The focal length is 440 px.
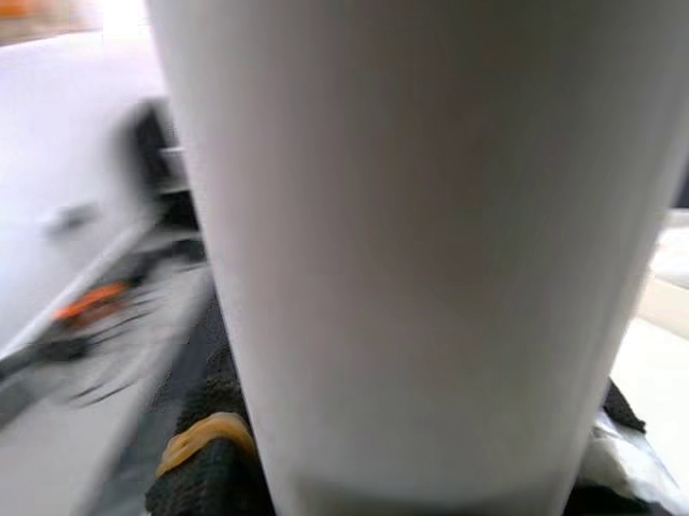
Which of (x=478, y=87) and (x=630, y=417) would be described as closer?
(x=478, y=87)

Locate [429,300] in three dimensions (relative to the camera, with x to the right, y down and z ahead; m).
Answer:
(0.008, 0.005, 0.043)

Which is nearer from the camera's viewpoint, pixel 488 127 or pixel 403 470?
pixel 488 127

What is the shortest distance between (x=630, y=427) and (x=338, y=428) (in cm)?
4.3

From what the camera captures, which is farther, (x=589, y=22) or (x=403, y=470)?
(x=403, y=470)

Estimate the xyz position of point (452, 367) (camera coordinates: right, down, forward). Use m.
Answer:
(0.011, 0.013, 0.048)

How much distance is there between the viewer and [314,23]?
0.034 meters

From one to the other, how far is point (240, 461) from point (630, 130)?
0.062 meters

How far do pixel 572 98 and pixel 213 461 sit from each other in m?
0.062

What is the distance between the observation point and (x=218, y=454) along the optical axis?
62mm

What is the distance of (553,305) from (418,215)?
1.9 cm

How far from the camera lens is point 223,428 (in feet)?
0.208

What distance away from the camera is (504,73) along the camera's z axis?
35 millimetres

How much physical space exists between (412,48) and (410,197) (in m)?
0.012

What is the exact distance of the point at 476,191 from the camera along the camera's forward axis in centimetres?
3.8

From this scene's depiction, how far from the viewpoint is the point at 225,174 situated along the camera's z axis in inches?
1.78

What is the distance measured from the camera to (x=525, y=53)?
0.112ft

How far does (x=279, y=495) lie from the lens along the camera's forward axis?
0.065 metres

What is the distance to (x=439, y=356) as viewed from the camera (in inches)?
1.86

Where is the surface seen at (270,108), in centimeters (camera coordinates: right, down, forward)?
(-0.7, -1.2, 3.9)
